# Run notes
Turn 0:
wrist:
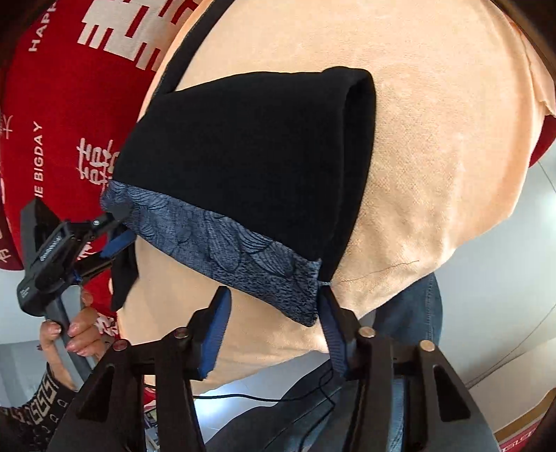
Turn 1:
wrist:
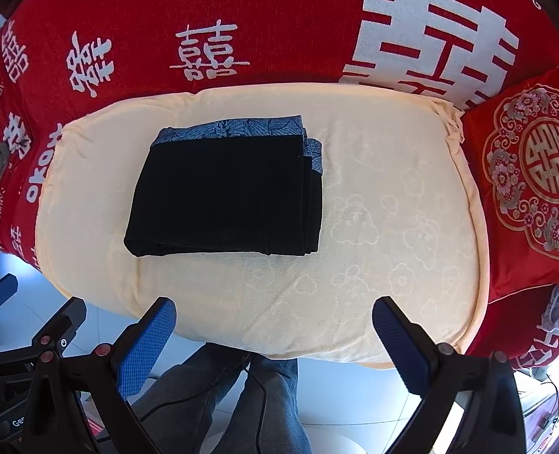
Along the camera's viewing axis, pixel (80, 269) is 0.360 m out.
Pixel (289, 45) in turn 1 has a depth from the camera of 0.303 m.
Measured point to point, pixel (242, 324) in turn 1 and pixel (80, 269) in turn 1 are 0.373 m apart.
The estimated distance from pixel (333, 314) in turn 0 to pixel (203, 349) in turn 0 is 0.055 m.
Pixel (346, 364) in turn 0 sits 0.061 m from the camera.
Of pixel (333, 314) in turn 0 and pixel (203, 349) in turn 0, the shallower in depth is pixel (203, 349) in turn 0.
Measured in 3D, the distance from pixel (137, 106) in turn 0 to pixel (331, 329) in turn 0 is 0.532 m.
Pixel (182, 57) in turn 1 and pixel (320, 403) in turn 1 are 1.219 m apart.
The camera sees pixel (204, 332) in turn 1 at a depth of 0.332 m.
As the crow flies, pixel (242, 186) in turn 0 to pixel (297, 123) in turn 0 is 0.048 m.
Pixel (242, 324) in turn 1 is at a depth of 0.317 m.
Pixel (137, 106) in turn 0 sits 0.354 m from the camera.
